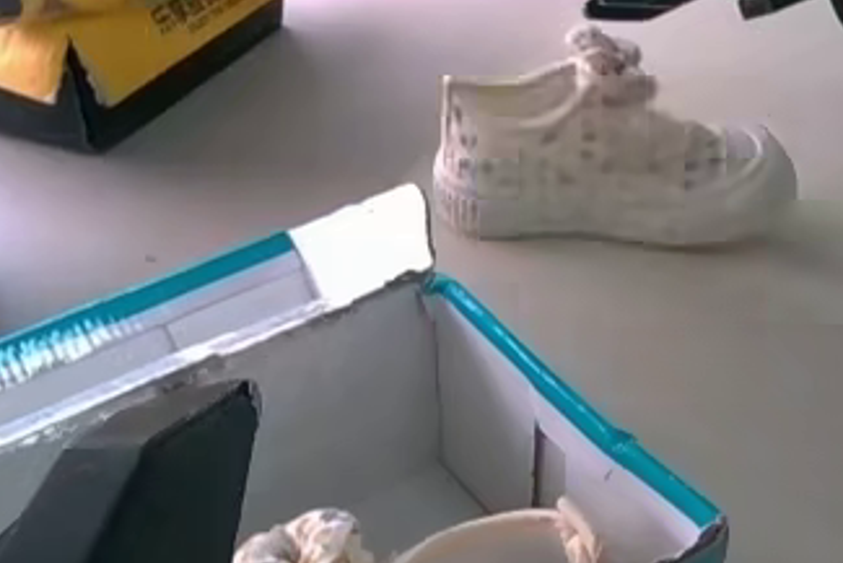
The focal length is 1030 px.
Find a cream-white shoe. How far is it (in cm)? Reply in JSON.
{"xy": [556, 151], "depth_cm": 44.7}
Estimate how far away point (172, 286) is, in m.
0.32
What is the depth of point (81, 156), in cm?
52.7
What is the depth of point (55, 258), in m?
0.47
